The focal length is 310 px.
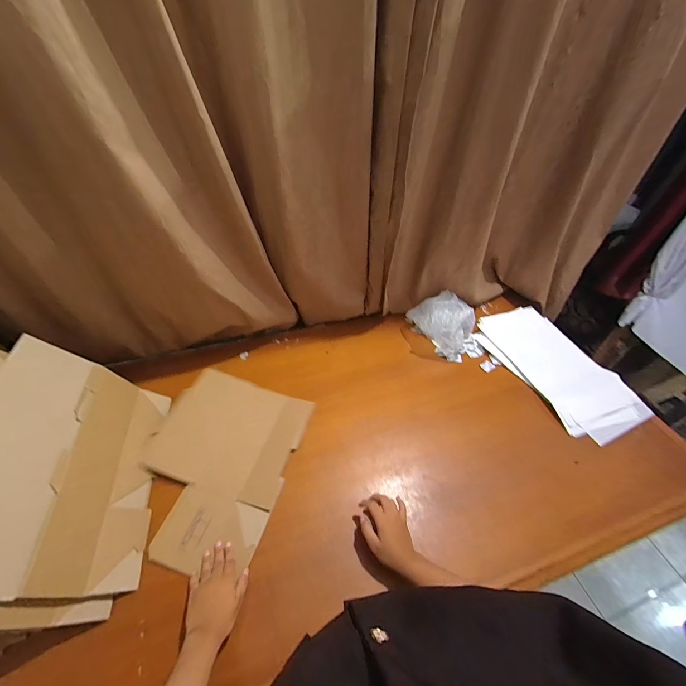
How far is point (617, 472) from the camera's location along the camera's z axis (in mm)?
669

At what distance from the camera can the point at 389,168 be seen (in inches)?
25.72

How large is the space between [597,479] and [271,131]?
3.132 feet

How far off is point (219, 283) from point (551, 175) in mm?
857

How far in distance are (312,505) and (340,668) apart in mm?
414

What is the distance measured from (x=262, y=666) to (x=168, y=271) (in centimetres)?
72.6

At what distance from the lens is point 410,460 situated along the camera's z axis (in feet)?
2.344

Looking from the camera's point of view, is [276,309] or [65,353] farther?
[276,309]

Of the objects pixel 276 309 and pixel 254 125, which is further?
pixel 276 309

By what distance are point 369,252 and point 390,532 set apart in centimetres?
63.7

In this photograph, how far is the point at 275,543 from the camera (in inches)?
23.31

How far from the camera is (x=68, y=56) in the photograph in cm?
39.2

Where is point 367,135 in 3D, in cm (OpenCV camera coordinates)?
(4.7, -40.7, 60.9)

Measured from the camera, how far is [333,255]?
31.64 inches

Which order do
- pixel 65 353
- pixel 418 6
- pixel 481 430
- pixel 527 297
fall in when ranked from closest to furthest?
pixel 418 6
pixel 65 353
pixel 481 430
pixel 527 297

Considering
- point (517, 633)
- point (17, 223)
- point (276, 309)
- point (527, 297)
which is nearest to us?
point (517, 633)

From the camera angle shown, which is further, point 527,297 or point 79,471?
point 527,297

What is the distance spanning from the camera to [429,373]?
0.896 metres

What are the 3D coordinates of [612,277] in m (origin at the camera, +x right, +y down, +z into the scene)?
(1.057, -0.257, 1.219)

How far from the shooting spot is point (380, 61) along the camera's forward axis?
0.530 metres

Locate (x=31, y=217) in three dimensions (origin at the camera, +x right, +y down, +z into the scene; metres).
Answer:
(-0.559, -0.225, 0.558)

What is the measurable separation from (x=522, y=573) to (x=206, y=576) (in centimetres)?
54.8

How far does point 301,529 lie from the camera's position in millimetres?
609
